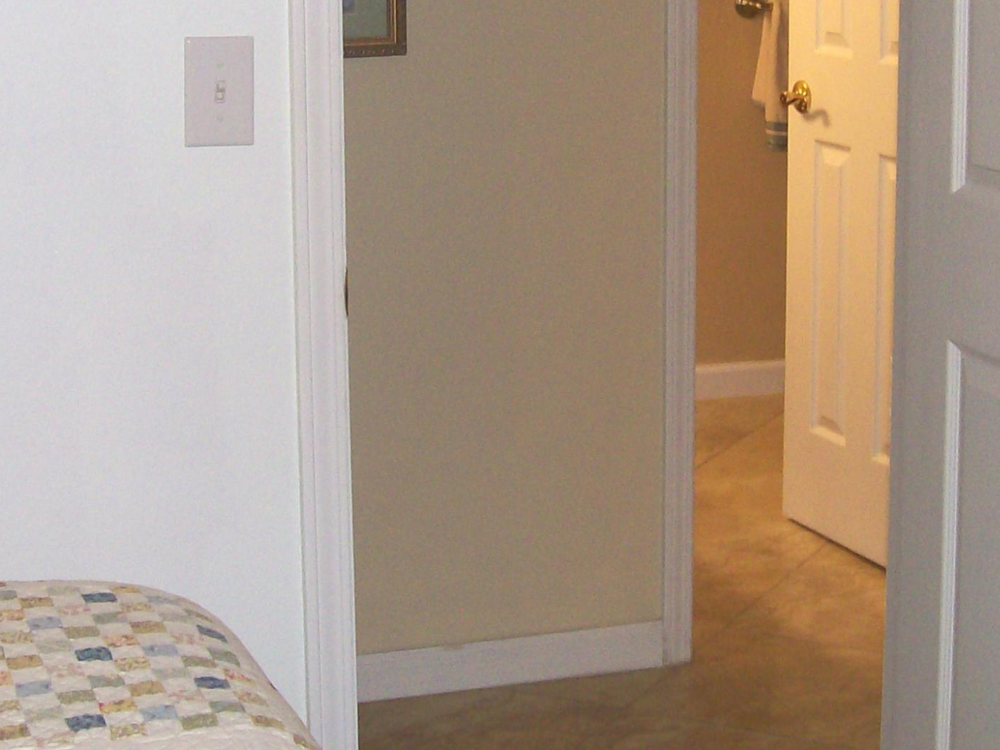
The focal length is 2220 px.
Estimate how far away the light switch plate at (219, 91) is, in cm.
249.2
